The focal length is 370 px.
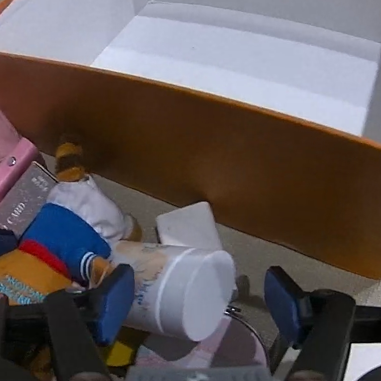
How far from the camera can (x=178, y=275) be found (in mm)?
138

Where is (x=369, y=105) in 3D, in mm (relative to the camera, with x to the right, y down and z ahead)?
(137, -64, 257)

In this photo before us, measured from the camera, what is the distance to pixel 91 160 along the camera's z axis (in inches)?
9.36

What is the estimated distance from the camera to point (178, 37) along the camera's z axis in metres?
0.341

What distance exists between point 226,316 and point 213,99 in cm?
9.3

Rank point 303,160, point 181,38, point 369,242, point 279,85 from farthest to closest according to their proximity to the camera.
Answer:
point 181,38
point 279,85
point 369,242
point 303,160

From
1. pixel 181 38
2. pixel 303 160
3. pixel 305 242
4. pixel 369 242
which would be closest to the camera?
pixel 303 160

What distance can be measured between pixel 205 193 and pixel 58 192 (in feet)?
0.250

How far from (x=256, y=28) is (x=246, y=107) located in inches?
9.59

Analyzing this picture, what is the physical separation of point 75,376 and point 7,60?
0.558 ft

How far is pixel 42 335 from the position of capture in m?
0.080

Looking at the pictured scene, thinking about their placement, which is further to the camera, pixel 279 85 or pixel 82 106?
pixel 279 85

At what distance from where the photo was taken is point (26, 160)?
0.197m

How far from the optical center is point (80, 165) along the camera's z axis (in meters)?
0.197

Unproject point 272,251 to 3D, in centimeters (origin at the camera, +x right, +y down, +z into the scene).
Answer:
(4.6, 3.5, 20.7)

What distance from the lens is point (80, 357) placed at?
0.064 m

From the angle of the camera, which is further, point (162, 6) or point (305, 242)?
point (162, 6)

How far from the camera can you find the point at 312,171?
133 mm

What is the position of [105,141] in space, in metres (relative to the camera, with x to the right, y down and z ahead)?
(-0.047, -0.027, 0.200)

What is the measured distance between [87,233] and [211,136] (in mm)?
72

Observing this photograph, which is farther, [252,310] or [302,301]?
[252,310]

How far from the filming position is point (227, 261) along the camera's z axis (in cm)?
14.8

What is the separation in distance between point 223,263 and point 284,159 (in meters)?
0.048
